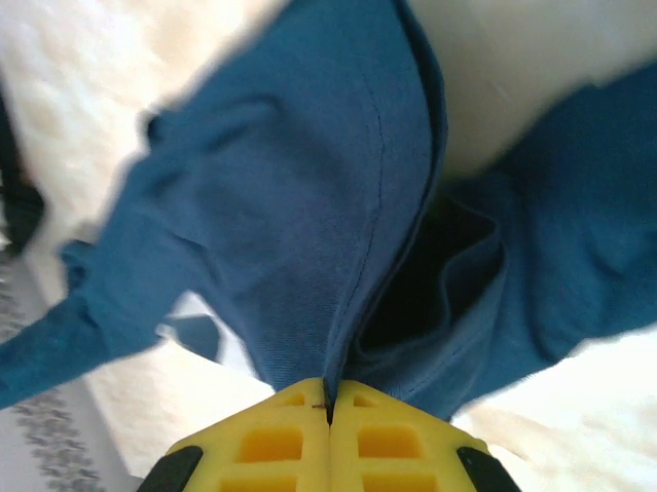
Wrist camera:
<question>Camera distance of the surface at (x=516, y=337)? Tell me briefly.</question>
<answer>About 0.152 m from the camera.</answer>
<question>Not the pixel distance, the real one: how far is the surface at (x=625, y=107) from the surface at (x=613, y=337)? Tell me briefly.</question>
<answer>The distance is about 0.076 m.</answer>
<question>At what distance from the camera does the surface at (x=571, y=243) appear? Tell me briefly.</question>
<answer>About 0.133 m from the camera.</answer>
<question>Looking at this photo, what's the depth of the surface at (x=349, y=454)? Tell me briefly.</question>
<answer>0.061 m from the camera.</answer>
